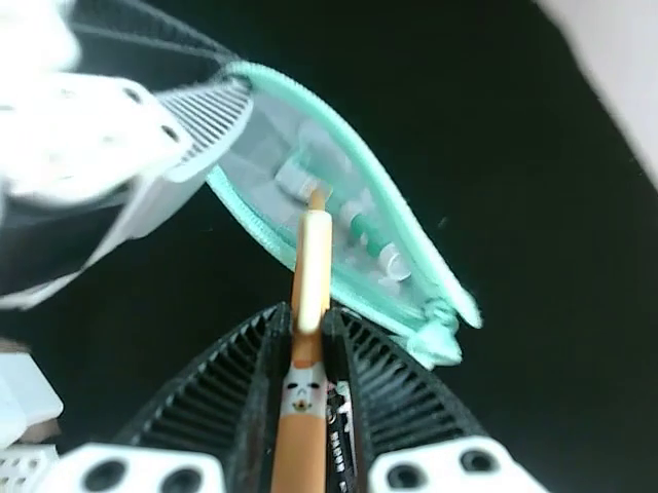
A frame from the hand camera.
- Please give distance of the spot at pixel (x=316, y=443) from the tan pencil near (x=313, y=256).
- 5.6 cm
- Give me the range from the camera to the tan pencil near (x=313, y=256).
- 14.9 cm
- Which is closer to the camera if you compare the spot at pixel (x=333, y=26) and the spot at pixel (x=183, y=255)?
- the spot at pixel (x=183, y=255)
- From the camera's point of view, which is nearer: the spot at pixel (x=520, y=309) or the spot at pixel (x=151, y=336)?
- the spot at pixel (x=151, y=336)
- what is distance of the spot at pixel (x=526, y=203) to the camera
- 38.8 cm
